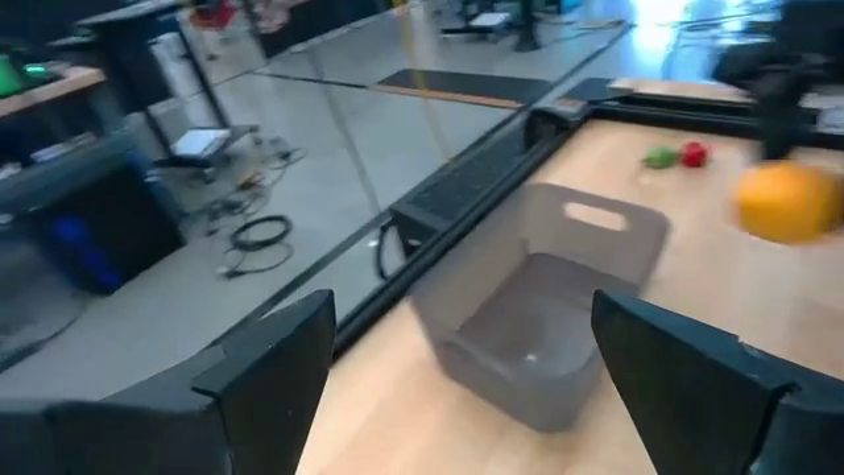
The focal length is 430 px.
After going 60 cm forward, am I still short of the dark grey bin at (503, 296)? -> no
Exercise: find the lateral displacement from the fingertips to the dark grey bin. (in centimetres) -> 6.4 cm to the right
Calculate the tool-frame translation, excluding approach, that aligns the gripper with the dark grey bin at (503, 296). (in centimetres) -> 6.4 cm to the right, 13.6 cm down
